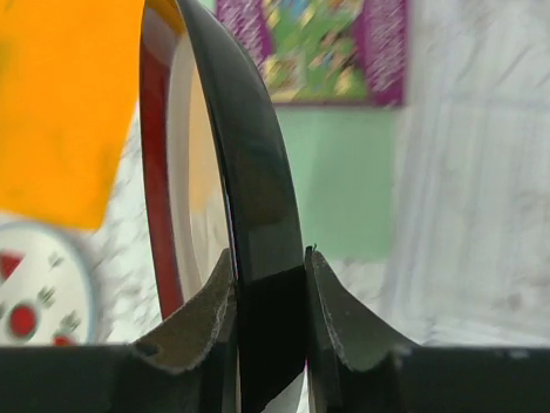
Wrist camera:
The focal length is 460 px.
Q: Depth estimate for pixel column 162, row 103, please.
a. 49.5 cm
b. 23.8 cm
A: b
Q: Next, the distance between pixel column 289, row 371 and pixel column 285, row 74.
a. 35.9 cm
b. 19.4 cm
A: a
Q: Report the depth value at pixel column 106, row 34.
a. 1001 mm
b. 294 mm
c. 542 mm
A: c
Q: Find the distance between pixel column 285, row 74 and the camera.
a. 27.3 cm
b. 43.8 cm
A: b
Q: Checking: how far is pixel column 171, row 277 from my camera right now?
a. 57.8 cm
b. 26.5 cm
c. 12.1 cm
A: b
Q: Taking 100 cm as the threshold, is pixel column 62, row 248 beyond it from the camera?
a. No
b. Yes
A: a
